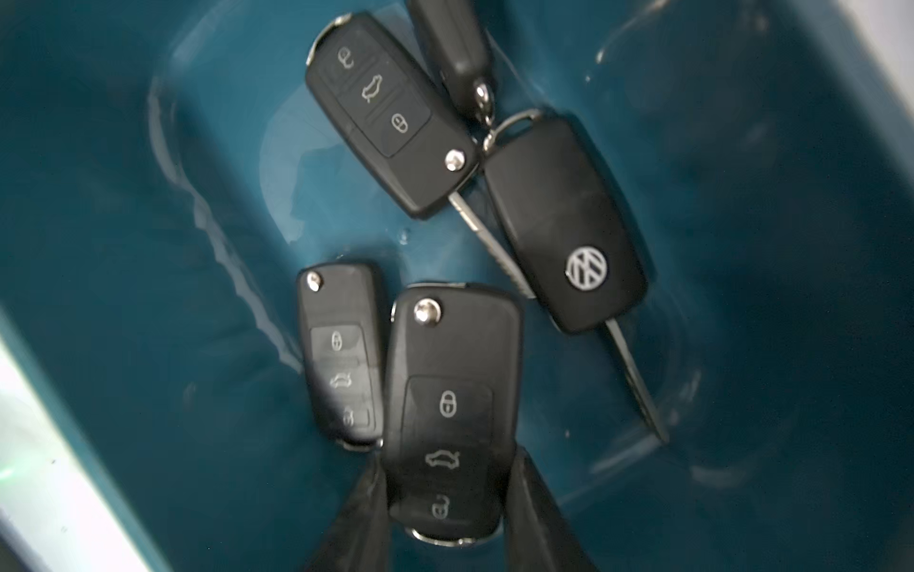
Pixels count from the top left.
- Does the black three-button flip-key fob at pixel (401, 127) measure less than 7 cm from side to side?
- yes
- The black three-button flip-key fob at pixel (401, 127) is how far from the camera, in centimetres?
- Depth: 10.4 cm.
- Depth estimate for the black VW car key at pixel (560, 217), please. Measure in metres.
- 0.100 m from the camera.
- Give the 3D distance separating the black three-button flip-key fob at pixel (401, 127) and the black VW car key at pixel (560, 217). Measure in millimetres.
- Just about 57 mm.
